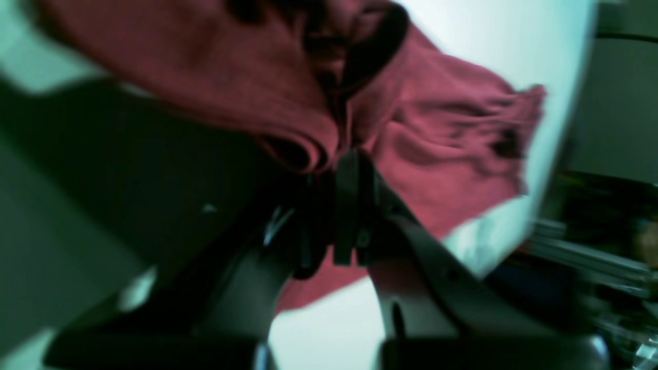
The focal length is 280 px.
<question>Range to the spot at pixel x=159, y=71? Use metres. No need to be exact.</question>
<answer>That's 0.09 m.</answer>
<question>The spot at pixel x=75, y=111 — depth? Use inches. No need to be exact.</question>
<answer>About 3 in.</answer>
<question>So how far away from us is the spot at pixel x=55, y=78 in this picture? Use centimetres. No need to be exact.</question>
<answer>It's roughly 8 cm from the lens.</answer>
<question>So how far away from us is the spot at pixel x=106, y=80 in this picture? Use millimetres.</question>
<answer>Somewhere near 87 mm.</answer>
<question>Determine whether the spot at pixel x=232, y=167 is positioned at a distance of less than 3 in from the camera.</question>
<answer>no</answer>
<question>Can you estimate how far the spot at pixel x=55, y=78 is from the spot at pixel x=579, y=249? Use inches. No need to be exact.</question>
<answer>49 in</answer>
